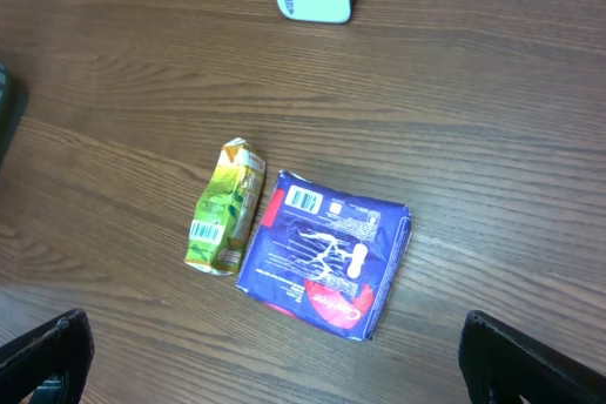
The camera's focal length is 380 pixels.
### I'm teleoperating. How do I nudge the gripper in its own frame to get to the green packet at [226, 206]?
Left 2 inches; down 4 inches; forward 11 inches

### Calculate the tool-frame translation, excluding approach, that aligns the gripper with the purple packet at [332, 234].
Right 2 inches; down 4 inches

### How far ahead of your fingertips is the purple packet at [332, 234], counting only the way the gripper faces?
Around 8 inches

